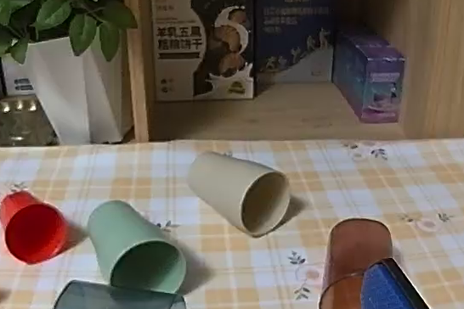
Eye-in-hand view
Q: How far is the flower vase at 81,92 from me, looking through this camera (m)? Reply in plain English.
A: 0.701 m.
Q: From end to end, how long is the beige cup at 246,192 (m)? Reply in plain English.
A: It's about 0.114 m long.
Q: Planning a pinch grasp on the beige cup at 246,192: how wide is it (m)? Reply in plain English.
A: 0.062 m
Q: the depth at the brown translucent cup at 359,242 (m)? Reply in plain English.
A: 0.415 m, roughly.
